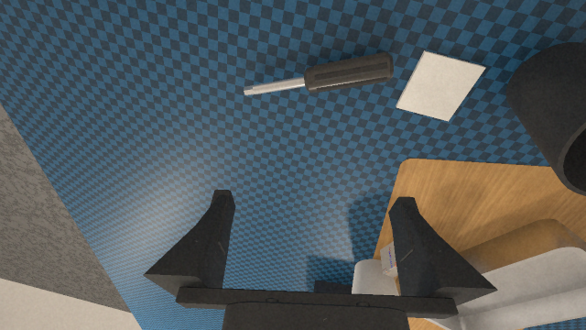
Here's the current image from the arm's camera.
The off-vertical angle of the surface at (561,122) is 8 degrees.
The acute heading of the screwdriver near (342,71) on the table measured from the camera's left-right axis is 13 degrees.
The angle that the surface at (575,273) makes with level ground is 0 degrees.
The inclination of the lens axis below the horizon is 50 degrees.
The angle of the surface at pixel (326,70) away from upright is 37 degrees.
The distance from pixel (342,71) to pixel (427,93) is 83 millimeters.
